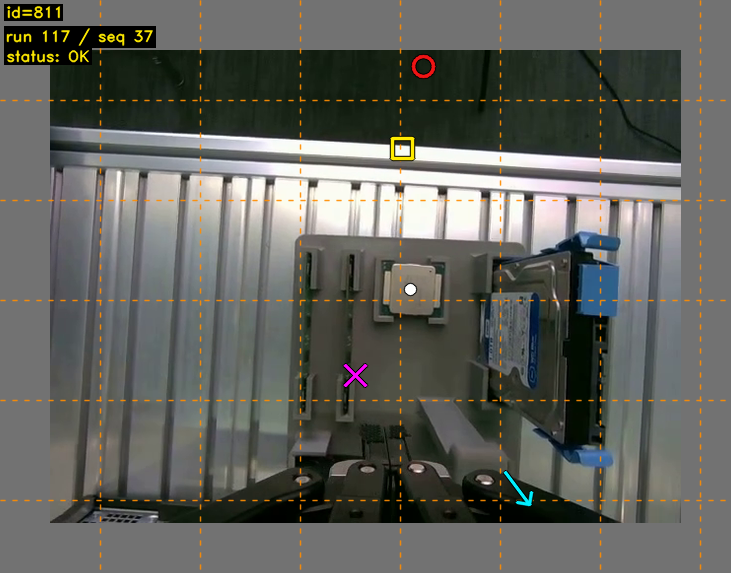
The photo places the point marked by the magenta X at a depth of 34 centimeters.
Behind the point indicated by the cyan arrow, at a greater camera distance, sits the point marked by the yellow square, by 27 centimeters.
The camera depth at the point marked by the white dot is 33 centimeters.
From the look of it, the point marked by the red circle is 122 centimeters from the camera.
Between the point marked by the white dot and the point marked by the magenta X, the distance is 9 centimeters.
